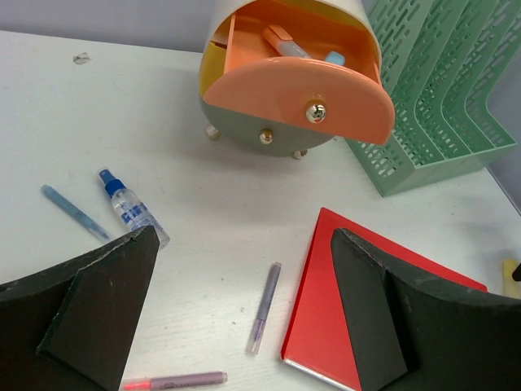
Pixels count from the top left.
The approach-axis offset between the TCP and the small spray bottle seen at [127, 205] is 16.2 centimeters.
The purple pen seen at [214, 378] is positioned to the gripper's left.
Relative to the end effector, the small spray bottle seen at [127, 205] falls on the left.
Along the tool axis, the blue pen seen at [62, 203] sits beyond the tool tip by 16.2 centimeters.
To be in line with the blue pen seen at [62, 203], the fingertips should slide 23.5 centimeters to the left.
